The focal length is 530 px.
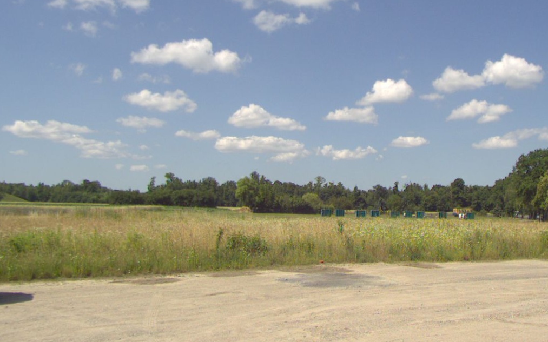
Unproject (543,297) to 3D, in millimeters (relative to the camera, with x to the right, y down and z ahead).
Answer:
(5313, 2385, 9930)

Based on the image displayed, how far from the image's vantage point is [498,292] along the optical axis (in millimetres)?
10569

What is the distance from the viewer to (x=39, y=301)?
9219mm

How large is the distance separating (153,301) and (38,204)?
69980mm

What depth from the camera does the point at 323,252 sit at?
1743cm

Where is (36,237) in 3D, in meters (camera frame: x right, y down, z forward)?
(-6.03, 1.66, 14.16)

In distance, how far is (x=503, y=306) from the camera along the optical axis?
888 centimetres

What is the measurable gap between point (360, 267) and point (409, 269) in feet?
4.80

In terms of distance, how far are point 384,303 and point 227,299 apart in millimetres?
2891

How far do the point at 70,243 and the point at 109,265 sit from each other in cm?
133

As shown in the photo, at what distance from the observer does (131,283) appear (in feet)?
39.3

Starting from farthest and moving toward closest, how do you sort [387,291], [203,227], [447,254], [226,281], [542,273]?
[447,254]
[203,227]
[542,273]
[226,281]
[387,291]

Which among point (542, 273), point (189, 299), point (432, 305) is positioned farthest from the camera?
point (542, 273)

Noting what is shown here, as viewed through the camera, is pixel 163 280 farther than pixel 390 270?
No

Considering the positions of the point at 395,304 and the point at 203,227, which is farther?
the point at 203,227

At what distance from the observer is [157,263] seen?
14514mm

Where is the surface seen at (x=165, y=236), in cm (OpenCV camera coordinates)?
(-310, 185, 1562)

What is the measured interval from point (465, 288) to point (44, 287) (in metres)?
8.91

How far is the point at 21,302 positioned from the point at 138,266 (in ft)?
17.0

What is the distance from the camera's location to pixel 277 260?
644 inches

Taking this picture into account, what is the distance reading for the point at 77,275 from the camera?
13.1m

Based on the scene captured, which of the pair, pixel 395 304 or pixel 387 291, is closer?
pixel 395 304

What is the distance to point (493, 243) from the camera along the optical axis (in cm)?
2058
